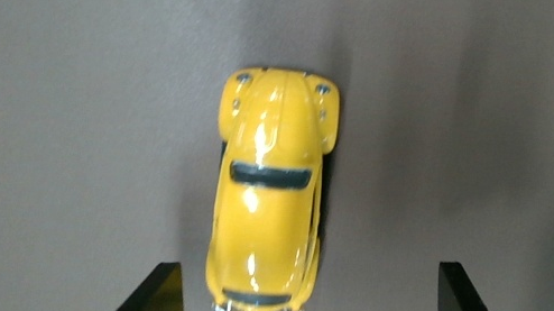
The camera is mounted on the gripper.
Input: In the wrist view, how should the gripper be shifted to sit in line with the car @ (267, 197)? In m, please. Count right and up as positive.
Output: (-0.016, 0.028)
